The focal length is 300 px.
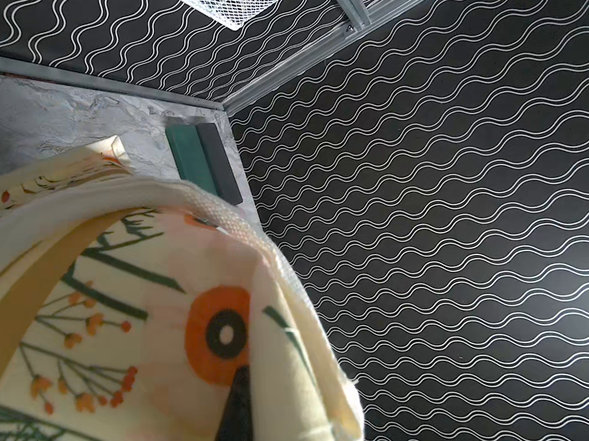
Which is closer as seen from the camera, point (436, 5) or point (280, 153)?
point (436, 5)

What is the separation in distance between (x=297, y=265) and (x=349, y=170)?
0.291 meters

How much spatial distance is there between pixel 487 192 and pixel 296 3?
1.704 feet

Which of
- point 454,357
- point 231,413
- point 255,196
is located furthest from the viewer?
point 255,196

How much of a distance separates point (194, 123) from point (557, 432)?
999 mm

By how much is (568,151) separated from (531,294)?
0.874 feet

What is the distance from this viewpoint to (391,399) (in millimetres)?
821

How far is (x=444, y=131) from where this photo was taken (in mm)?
678

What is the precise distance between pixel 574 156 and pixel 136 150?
799 mm

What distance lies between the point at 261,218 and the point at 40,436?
0.815m

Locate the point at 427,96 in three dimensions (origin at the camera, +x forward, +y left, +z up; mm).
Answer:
(680, -279, 250)

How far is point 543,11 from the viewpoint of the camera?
0.588 m

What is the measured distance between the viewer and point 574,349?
25.74 inches

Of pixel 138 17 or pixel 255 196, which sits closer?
pixel 138 17

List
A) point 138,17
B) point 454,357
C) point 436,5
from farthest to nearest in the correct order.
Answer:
point 454,357 → point 436,5 → point 138,17

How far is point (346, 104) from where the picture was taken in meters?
0.749

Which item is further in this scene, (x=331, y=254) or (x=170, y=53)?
(x=331, y=254)

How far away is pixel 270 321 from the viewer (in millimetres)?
85

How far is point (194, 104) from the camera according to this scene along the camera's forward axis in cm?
74.8

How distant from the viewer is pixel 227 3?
282 millimetres

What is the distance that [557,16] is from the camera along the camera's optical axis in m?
0.582

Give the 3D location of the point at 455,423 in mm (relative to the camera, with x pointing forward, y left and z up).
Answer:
(765, -375, -451)

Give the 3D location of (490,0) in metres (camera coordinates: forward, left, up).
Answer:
(0.615, -0.368, 0.394)
